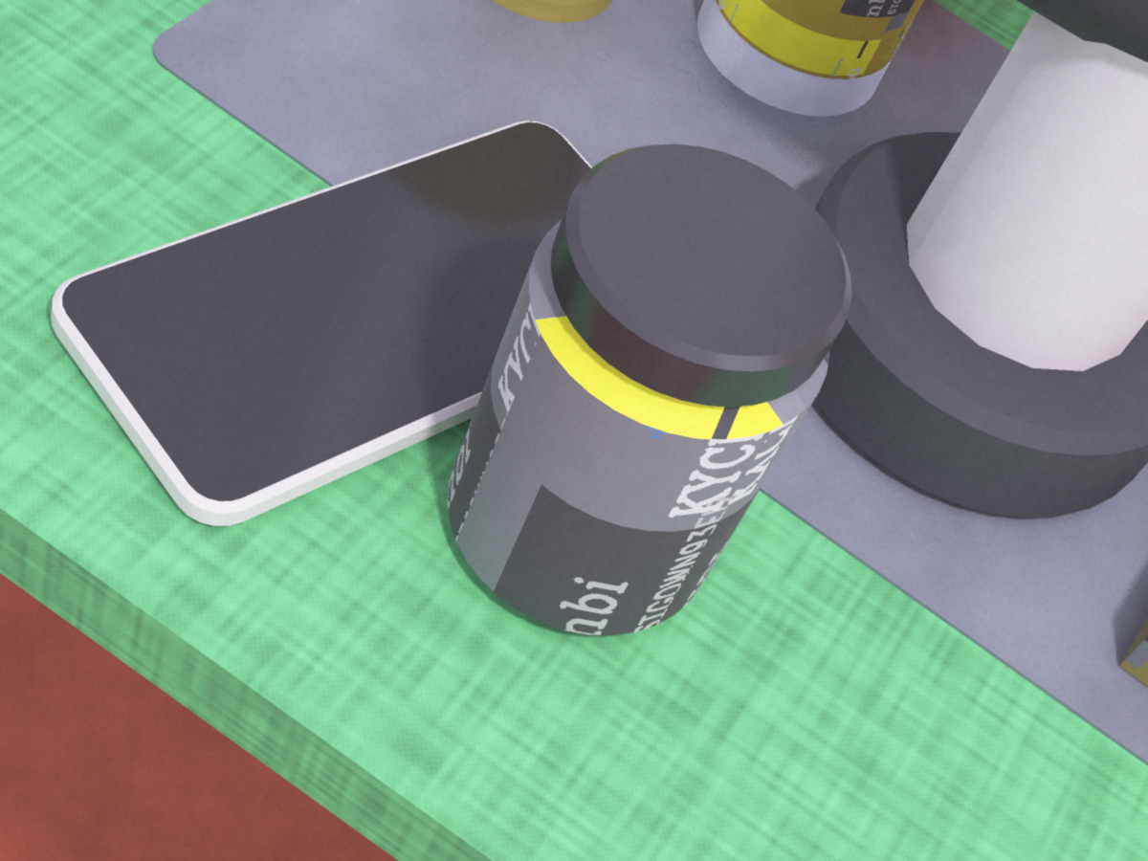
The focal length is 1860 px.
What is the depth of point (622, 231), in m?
0.356
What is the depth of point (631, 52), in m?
0.545
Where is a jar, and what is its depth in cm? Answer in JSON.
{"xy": [645, 386], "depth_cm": 35.4}
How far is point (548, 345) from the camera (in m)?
0.360
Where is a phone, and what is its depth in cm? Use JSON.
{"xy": [320, 321], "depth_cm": 44.1}
